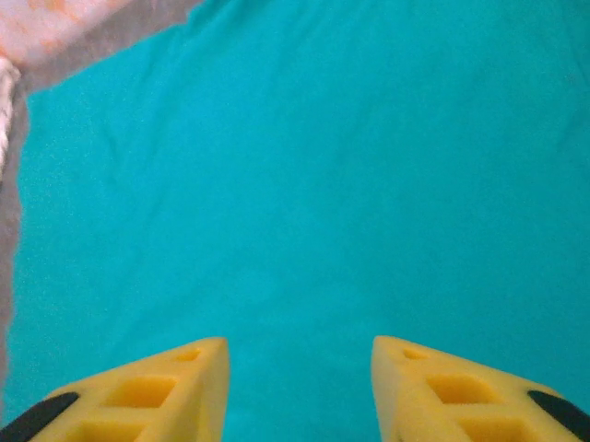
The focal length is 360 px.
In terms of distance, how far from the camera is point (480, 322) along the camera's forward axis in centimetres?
19.2

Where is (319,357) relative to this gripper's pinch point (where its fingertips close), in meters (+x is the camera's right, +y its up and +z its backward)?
(0.013, -0.054, -0.135)

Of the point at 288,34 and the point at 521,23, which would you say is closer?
the point at 521,23

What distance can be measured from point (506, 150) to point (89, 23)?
50.5cm

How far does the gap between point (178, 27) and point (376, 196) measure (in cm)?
28.2

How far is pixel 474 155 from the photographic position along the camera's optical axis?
0.209 meters

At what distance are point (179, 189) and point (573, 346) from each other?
29.0 cm

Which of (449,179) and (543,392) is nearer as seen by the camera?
(543,392)

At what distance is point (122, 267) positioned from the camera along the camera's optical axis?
0.330m

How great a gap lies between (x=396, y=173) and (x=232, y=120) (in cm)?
14.8

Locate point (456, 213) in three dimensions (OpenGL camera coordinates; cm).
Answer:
(9.1, 0.3, -20.8)

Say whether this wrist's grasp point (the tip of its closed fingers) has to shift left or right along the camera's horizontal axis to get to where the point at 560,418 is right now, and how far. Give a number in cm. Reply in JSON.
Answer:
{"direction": "right", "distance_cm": 4.1}

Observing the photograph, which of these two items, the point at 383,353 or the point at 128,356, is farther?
the point at 128,356

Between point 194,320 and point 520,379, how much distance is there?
0.249 metres

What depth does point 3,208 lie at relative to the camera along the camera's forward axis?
467 millimetres

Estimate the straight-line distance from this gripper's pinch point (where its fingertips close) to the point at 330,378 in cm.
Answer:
14.5

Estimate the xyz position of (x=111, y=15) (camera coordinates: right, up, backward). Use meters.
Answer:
(-0.228, 0.247, -0.434)

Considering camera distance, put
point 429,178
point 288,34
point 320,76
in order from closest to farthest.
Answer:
point 429,178 → point 320,76 → point 288,34

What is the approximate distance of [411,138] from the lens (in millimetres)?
228

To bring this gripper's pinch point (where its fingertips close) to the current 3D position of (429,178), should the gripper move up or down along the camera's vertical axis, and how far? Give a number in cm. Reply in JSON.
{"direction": "up", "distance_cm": 5.9}

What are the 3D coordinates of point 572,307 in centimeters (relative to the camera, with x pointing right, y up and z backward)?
(13.5, -4.4, -17.5)

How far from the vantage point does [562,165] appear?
188 millimetres

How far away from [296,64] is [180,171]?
0.442 ft

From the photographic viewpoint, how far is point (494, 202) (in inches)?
7.86

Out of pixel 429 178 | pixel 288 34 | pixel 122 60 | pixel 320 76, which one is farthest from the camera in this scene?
pixel 122 60

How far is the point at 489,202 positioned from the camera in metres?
0.201

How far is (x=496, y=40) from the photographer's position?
216 millimetres
